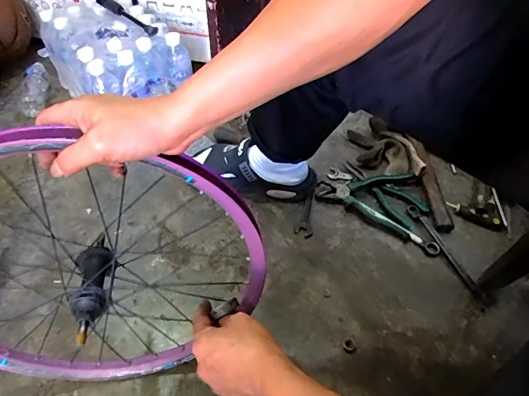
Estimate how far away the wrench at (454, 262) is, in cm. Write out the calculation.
Opposite edges: (411, 206), (489, 306)
True size parallel to the image plane ~ 22.8 cm
Size in pixels = sqrt((489 - 411)**2 + (306 - 206)**2) = 127 px
Focal length ~ 400 px
Distance from the camera = focal length * true size / size in pixels = 400 * 22.8 / 127 = 71.8 cm
